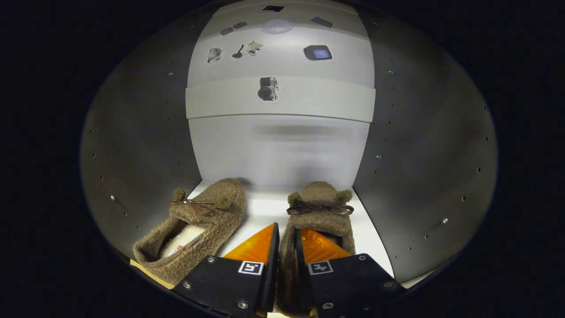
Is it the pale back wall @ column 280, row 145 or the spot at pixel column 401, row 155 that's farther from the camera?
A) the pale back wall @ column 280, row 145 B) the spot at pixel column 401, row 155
A)
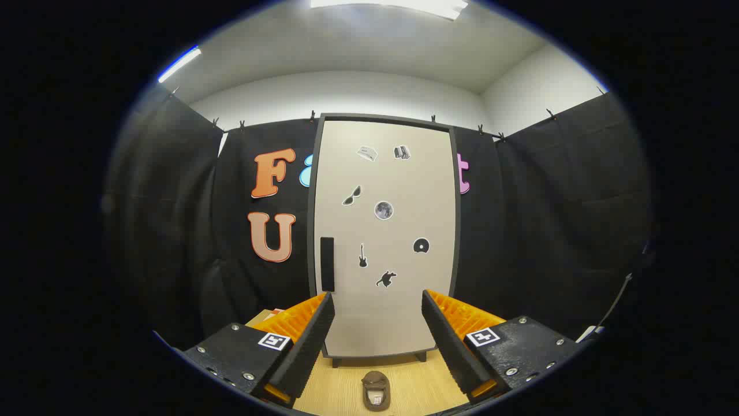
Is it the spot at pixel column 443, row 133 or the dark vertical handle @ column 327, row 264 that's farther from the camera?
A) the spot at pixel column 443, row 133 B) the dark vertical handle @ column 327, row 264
A)
